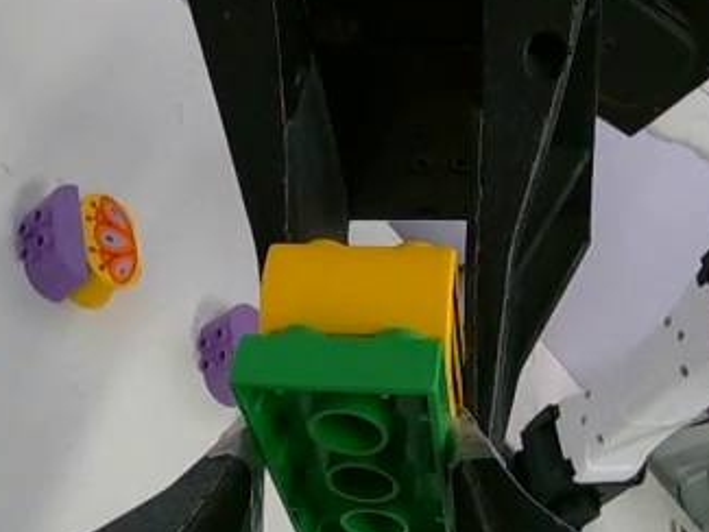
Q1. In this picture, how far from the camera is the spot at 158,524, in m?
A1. Maybe 0.097 metres.

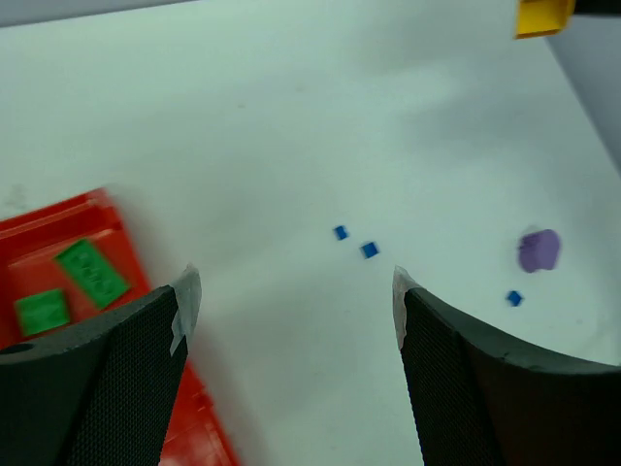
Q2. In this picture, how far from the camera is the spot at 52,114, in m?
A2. Maybe 0.378 metres.

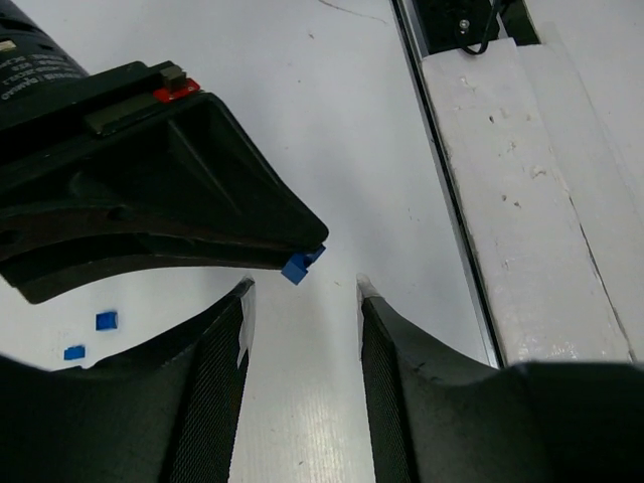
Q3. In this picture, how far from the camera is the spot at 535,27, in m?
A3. Maybe 0.403 metres.

